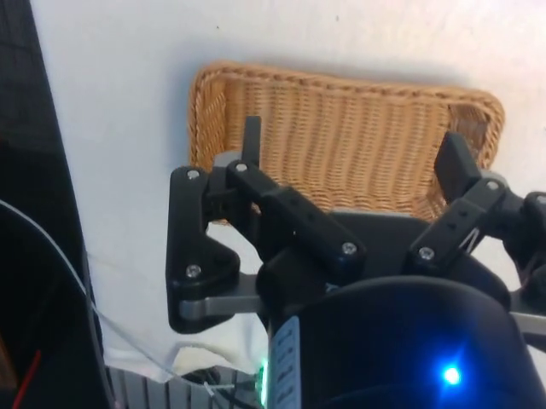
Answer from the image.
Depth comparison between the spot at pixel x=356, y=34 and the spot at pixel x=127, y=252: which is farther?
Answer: the spot at pixel x=127, y=252
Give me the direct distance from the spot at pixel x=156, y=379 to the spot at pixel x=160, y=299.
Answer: 223mm
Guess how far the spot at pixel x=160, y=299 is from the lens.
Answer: 777mm
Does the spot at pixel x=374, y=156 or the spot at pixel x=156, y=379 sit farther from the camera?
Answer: the spot at pixel x=156, y=379
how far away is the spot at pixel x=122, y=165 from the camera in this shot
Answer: 617mm
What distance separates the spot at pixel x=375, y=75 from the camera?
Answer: 519mm
